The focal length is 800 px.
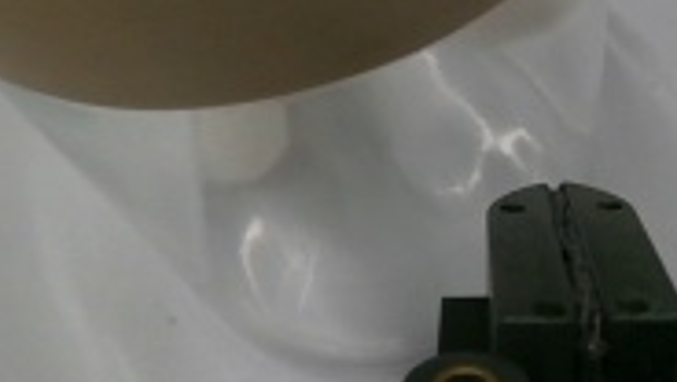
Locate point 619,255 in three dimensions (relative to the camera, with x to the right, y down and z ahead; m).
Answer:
(0.031, 0.007, 0.083)

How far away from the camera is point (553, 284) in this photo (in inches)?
3.17

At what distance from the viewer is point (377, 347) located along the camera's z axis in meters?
0.137

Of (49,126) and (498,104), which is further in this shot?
(49,126)

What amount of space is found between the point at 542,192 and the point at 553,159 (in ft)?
0.140

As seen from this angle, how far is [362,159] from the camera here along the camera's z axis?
15.3 centimetres

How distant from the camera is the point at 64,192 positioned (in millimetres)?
171

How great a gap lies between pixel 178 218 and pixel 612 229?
94 millimetres

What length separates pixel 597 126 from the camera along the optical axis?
0.149 meters

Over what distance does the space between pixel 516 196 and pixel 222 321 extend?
0.065 metres

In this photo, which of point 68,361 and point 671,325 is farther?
point 68,361

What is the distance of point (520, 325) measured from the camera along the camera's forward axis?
75 millimetres

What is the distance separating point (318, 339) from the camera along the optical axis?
141 millimetres

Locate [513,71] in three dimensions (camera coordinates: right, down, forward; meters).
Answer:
(0.036, -0.024, 0.159)

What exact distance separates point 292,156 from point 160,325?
0.039m

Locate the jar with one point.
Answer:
(263, 64)

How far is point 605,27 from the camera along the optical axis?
0.161m

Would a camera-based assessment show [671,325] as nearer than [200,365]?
Yes
